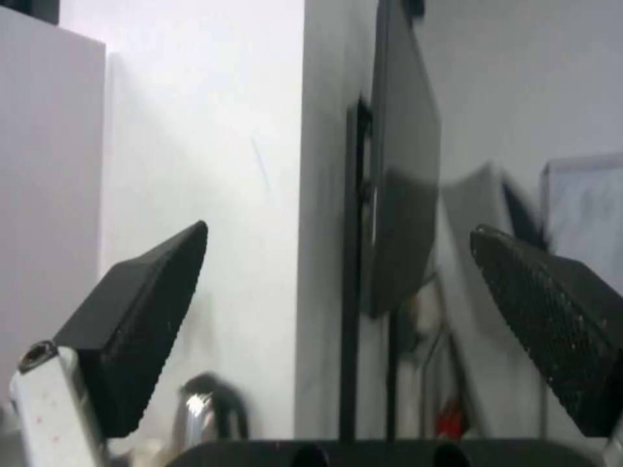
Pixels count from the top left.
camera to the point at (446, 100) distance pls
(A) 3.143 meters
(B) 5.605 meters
A
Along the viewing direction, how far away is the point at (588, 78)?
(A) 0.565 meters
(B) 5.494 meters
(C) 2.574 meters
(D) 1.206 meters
C
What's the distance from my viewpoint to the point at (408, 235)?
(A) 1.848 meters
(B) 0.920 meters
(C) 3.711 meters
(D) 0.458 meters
B
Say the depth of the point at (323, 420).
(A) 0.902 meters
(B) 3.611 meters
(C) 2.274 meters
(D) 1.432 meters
A
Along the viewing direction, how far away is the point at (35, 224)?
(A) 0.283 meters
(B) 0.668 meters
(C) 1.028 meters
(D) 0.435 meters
C
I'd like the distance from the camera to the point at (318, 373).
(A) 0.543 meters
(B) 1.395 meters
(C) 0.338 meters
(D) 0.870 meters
D
